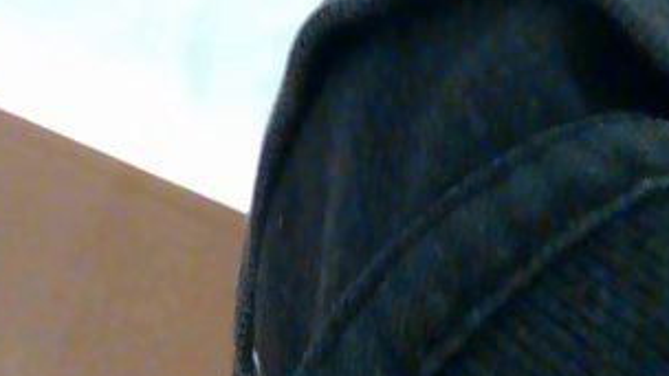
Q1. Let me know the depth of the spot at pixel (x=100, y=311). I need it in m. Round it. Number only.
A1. 0.32

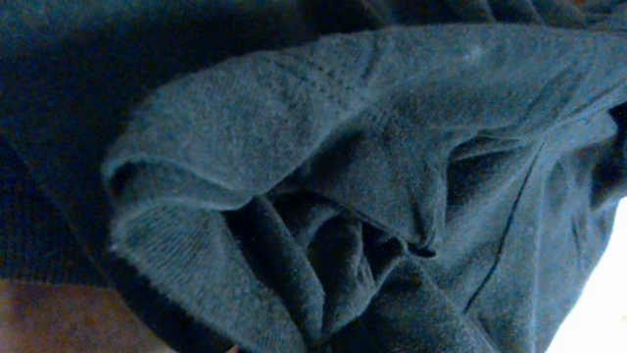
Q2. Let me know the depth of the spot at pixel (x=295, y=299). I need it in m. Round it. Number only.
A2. 0.07

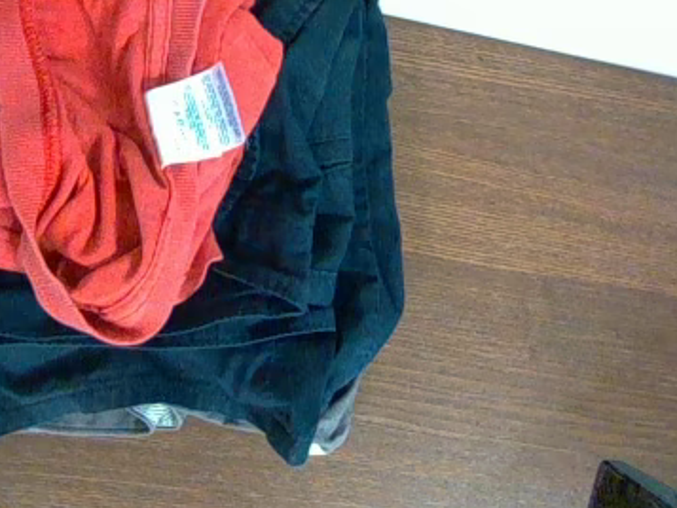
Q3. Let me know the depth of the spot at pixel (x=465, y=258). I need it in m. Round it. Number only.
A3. 0.38

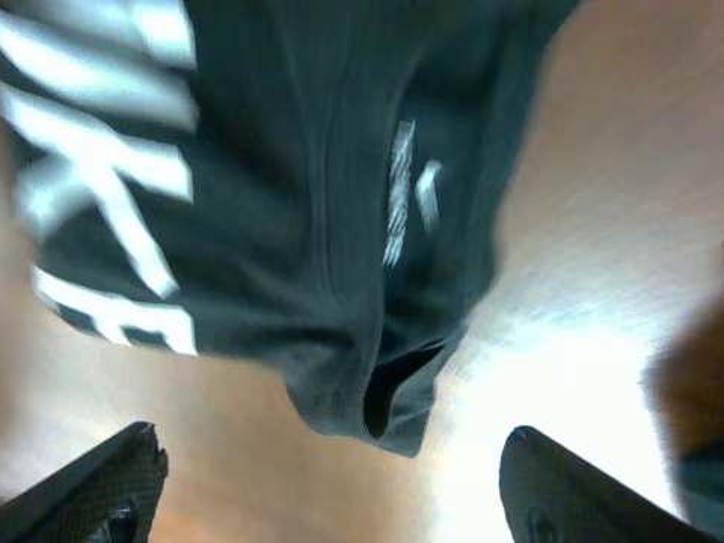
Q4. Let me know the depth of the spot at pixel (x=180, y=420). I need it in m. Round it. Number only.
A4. 0.32

